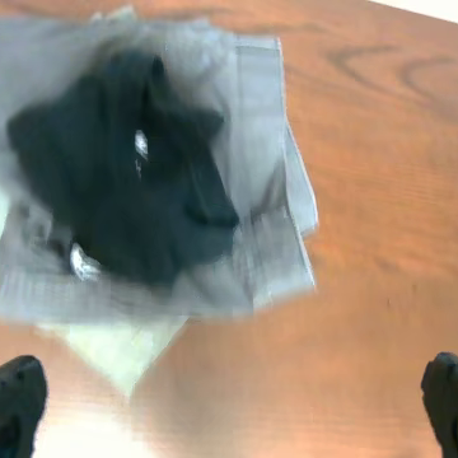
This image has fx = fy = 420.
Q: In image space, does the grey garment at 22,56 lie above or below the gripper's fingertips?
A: Above.
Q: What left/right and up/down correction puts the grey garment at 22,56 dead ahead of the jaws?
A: 16.0 centimeters to the left; 5.3 centimeters up.
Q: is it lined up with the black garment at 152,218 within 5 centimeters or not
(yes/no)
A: No.
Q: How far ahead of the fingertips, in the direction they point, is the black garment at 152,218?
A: 19.8 centimeters.
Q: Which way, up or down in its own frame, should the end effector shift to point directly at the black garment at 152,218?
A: Down.
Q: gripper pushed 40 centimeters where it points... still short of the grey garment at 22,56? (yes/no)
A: No.
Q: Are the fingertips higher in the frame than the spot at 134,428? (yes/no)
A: Yes.
